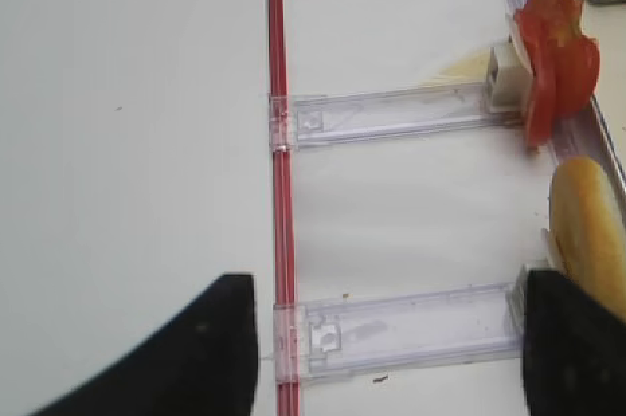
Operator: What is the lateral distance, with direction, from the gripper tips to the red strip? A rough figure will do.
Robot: 6 cm left
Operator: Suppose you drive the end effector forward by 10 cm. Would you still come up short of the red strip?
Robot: yes
